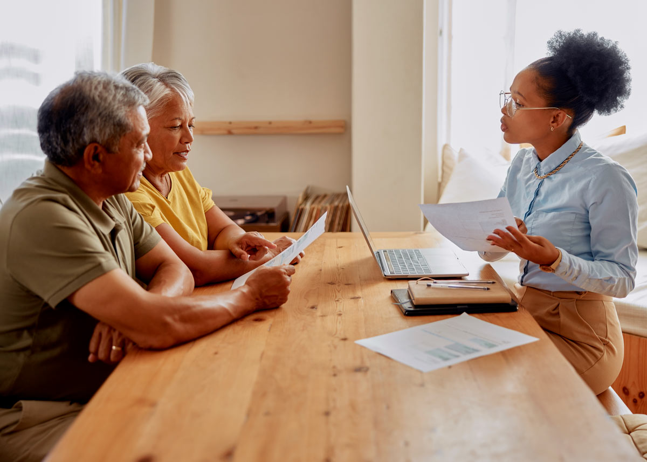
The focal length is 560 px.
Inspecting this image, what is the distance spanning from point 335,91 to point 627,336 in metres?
2.38

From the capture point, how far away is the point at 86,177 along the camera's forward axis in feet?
3.92

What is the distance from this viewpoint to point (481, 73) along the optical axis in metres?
3.69

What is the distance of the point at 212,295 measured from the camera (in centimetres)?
127

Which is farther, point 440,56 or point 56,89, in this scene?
point 440,56

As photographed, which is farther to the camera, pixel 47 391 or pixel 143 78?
pixel 143 78

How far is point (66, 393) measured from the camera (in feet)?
3.90

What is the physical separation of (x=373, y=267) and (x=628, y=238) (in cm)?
70

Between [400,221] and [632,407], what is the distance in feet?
5.45

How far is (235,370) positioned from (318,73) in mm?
3048

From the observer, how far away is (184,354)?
108 cm

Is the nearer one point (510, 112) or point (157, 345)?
point (157, 345)

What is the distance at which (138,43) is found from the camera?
362 cm

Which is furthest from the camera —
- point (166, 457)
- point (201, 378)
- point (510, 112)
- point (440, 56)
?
point (440, 56)

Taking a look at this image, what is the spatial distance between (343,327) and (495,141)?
112 inches

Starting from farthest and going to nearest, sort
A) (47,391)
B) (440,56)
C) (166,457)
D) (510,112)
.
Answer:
(440,56), (510,112), (47,391), (166,457)

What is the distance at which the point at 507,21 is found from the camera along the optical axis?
3.56 m

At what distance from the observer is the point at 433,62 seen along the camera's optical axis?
3.68 meters

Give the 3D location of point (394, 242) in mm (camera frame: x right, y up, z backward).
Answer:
(269, -45, -2098)

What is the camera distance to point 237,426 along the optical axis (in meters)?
0.82

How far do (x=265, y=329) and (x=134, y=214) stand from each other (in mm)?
504

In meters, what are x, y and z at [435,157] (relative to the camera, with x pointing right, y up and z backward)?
(0.76, 0.50, -3.76)

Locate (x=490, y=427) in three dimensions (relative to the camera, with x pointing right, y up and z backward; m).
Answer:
(0.24, -0.28, -0.81)
